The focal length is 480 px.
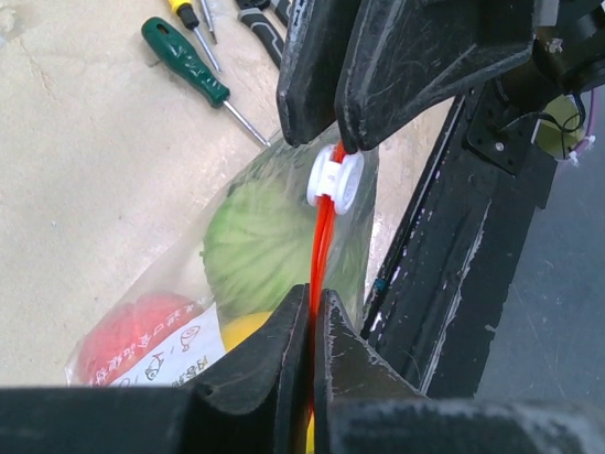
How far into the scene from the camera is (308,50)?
0.10 metres

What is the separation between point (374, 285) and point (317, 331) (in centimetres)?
31.1

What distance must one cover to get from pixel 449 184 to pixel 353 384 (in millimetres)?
406

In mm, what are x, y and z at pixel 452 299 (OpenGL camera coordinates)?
(136, -65, -422)

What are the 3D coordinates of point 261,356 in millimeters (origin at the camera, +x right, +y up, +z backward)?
(-7, -24, -90)

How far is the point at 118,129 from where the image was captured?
1.263ft

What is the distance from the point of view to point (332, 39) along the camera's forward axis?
0.343 ft

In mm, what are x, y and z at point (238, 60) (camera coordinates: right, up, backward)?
(-57, 150, -429)

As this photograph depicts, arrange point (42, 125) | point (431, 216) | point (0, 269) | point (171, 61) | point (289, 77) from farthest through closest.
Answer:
point (431, 216) > point (171, 61) > point (42, 125) > point (0, 269) > point (289, 77)

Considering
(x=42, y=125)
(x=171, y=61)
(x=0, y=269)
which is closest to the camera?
(x=0, y=269)

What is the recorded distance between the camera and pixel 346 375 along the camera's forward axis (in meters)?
0.08

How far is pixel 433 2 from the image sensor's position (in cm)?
10.3

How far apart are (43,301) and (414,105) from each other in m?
0.32

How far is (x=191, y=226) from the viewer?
1.227 ft

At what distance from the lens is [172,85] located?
1.334 feet

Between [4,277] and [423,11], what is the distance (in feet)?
1.11

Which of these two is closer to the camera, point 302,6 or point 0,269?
point 302,6

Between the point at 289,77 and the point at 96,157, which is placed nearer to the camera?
the point at 289,77

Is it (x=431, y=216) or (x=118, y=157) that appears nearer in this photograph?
(x=118, y=157)

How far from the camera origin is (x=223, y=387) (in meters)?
0.08

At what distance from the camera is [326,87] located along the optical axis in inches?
4.20

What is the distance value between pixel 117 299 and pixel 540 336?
37.3 centimetres

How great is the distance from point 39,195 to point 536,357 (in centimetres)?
43.9
